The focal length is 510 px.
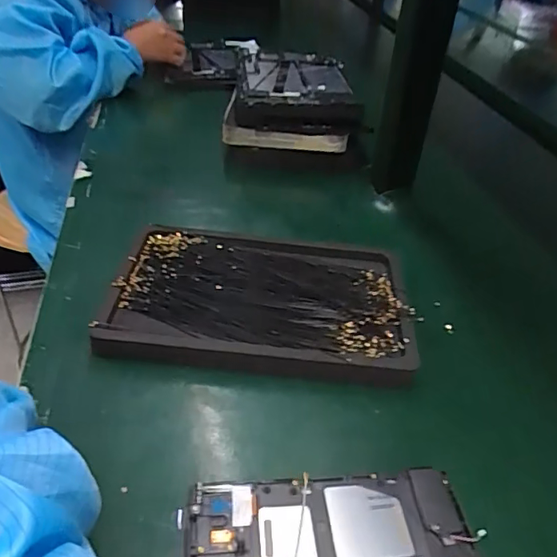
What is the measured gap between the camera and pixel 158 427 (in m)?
0.347

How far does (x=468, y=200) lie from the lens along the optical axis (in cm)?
61.9

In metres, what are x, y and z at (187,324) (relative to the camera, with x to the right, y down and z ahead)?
(-0.073, 0.037, 0.411)

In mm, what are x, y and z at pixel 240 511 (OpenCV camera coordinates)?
(-21, 128, 282)

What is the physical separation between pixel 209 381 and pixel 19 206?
2.816 feet

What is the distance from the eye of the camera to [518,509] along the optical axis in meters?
0.316

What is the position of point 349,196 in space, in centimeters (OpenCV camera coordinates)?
(8.3, -9.6, 60.3)

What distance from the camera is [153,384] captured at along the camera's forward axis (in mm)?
379

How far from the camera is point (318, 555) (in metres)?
0.265

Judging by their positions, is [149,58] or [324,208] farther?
[149,58]

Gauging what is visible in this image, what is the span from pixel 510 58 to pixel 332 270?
4.048 feet

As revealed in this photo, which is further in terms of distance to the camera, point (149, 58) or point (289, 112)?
point (149, 58)

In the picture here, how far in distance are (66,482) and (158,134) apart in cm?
62.7

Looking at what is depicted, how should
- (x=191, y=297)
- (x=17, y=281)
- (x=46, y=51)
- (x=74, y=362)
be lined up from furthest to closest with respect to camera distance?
(x=17, y=281), (x=46, y=51), (x=191, y=297), (x=74, y=362)

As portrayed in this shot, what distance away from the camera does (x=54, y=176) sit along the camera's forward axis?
92.3 cm

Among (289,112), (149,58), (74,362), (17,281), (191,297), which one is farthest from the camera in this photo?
(17,281)

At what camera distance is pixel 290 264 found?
1.565ft

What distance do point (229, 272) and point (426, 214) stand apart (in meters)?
0.261

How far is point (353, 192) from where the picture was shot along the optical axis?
0.606m

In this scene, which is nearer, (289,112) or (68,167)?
(289,112)

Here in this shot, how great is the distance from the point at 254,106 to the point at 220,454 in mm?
418

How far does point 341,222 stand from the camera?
1.922 ft

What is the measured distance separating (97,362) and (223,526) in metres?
0.172
